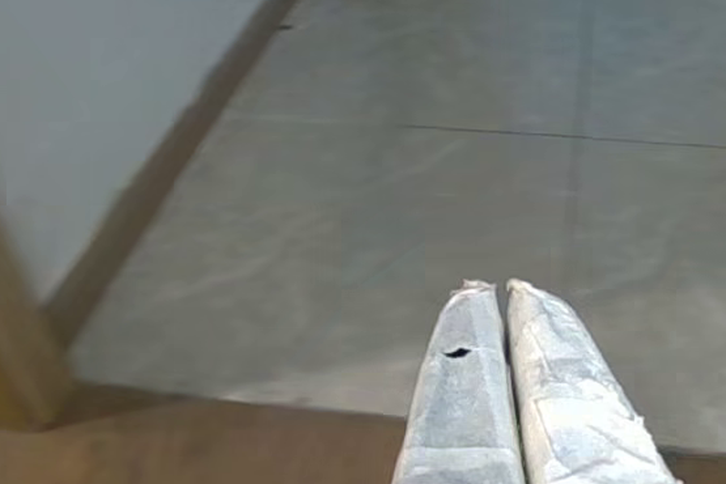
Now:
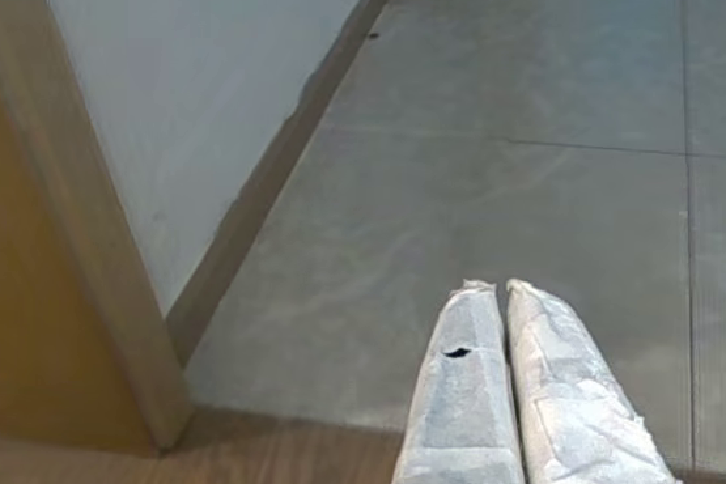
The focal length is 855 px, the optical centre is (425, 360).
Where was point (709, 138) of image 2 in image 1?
[601, 122]
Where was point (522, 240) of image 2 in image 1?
[411, 222]
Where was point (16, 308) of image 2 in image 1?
out of view
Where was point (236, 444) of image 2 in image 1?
[114, 419]
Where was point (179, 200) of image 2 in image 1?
[61, 185]
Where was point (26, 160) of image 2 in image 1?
out of view
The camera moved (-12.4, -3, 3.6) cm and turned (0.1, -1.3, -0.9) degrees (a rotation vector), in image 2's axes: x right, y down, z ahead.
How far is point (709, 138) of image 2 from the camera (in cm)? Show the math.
Match in image 1: (601, 122)
Lens distortion: small
Without the rotation = (601, 122) rotated by (-0.1, 1.3, 0.9) degrees = (625, 125)
Parallax in x = 625 - 709 = -84 px
Pixels from centre = 625 - 425 = 200 px
Depth = (focal length * move right - pixels from centre * move ahead) / parallax = (855 * (-12.4) - 200 * 3.6) / (-84) = (-10602 - 720) / (-84) = -11322 / (-84) = 134.8 cm
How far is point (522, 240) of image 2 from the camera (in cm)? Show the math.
Match in image 1: (411, 222)
Lens distortion: small
Without the rotation = (411, 222) rotated by (-0.1, 1.3, 0.9) degrees = (433, 223)
Parallax in x = 433 - 522 = -89 px
Pixels from centre = 433 - 425 = 8 px
Depth = (focal length * move right - pixels from centre * move ahead) / parallax = (855 * (-12.4) - 8 * 3.6) / (-89) = (-10602 - 28.8) / (-89) = -10630.8 / (-89) = 119.4 cm
